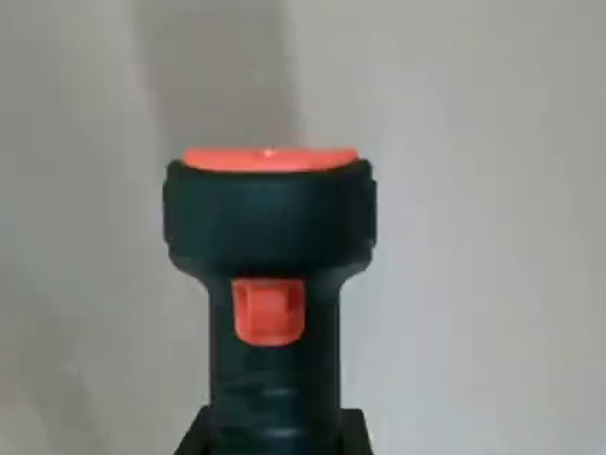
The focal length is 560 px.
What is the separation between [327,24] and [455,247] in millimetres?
152

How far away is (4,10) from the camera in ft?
0.908

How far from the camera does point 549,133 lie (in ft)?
1.014

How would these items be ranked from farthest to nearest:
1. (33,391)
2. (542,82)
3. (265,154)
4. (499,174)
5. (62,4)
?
1. (33,391)
2. (499,174)
3. (542,82)
4. (62,4)
5. (265,154)

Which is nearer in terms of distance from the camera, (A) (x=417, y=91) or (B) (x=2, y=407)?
(A) (x=417, y=91)

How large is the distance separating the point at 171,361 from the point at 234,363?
0.894ft

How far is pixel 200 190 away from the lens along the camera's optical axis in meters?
0.117

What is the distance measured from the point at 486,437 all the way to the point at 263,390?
1.149 ft

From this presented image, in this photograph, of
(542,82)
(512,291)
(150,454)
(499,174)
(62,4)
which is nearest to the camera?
(62,4)

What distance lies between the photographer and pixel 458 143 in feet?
1.020

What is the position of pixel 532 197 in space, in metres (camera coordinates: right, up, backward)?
(0.136, 0.018, -0.327)

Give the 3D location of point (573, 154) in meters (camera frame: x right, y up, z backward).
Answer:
(0.155, 0.042, -0.315)

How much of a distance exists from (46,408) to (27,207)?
162 millimetres

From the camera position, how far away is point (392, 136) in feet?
1.013

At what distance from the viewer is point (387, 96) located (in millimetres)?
299

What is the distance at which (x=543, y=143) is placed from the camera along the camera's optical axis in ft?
1.022

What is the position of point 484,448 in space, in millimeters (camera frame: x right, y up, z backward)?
(141, -172, -418)

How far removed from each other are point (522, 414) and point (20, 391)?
14.44 inches

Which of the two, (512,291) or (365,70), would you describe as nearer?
(365,70)

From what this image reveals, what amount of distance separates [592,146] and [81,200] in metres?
0.295

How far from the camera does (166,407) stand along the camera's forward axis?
0.397 meters

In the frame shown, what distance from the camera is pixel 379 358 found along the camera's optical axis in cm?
38.0
